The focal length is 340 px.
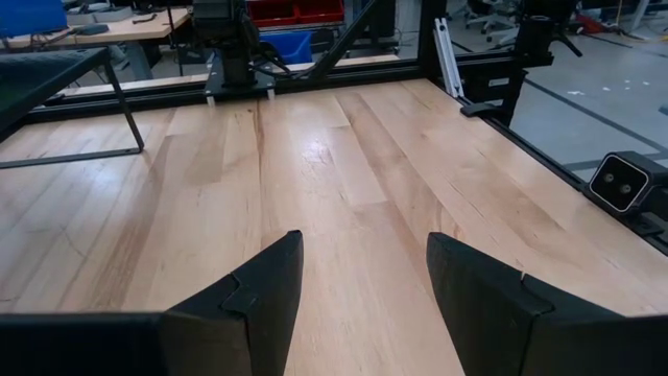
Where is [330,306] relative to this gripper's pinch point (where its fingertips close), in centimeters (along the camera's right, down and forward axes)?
(-1.5, 7.0, 15.0)

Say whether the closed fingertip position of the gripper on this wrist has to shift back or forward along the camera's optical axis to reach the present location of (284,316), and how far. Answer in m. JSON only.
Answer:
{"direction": "back", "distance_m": 0.026}

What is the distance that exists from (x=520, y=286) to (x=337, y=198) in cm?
30.1

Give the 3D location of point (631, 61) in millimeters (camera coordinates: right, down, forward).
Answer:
(2902, -1277, 3286)

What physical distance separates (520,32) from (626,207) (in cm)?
53.6

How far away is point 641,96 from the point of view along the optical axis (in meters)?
2.617

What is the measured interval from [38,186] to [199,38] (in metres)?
0.317

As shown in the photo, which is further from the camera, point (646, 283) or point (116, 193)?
point (116, 193)

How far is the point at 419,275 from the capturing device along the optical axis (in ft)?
0.918

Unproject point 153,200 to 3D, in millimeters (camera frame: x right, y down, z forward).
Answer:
(-207, 10, 381)

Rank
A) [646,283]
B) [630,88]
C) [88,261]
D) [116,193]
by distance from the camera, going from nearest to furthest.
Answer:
1. [646,283]
2. [88,261]
3. [116,193]
4. [630,88]

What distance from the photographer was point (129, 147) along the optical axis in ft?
1.599

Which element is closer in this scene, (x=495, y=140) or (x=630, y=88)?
(x=495, y=140)

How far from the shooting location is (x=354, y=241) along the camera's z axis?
1.031 ft

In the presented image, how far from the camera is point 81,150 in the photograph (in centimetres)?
48.6

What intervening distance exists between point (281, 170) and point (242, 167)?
0.171 ft

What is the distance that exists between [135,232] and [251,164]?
153 mm

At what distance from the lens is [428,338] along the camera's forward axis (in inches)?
9.25

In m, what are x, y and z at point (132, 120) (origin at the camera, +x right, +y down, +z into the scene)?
(-0.276, -0.095, 0.453)

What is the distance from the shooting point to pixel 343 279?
280 mm

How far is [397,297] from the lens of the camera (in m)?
0.264

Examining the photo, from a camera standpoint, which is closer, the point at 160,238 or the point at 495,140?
the point at 160,238

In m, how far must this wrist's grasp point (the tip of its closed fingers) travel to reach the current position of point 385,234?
0.215

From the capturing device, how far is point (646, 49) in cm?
353.2

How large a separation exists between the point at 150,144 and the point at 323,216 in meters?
0.312

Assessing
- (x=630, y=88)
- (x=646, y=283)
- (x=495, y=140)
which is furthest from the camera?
(x=630, y=88)

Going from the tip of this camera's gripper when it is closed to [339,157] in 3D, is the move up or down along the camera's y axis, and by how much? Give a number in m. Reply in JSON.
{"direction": "up", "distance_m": 0.063}
